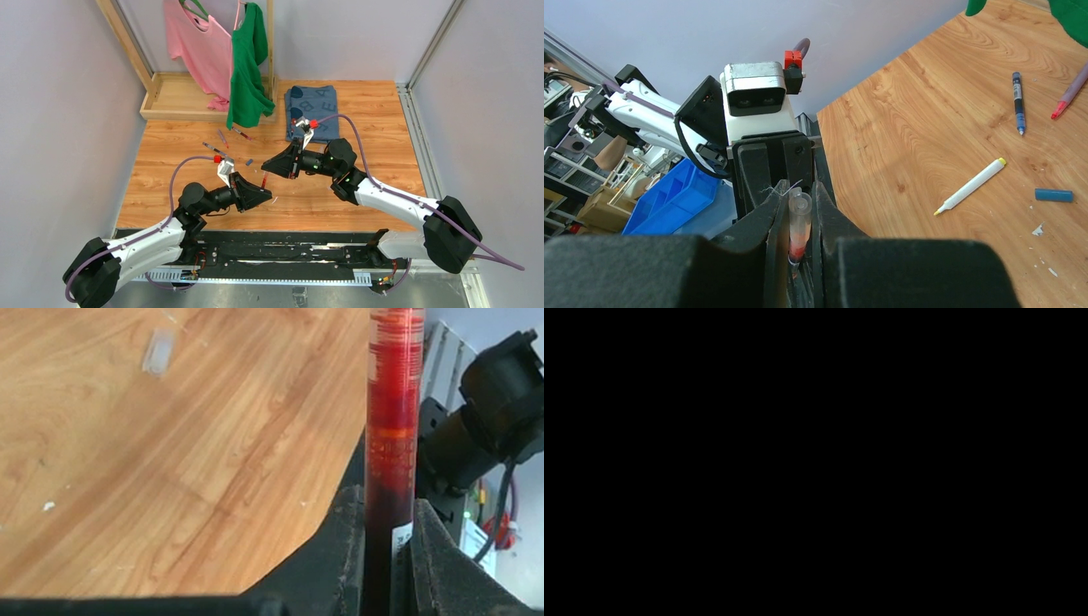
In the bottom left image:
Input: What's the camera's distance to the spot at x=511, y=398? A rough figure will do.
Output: 42 centimeters.
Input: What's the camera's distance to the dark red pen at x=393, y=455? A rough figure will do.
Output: 11 centimeters.
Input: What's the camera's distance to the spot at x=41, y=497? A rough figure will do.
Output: 32 centimeters.
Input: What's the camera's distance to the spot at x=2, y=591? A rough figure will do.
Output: 28 centimeters.
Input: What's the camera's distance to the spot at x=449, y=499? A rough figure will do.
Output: 50 centimeters.
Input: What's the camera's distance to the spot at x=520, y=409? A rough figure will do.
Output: 42 centimeters.
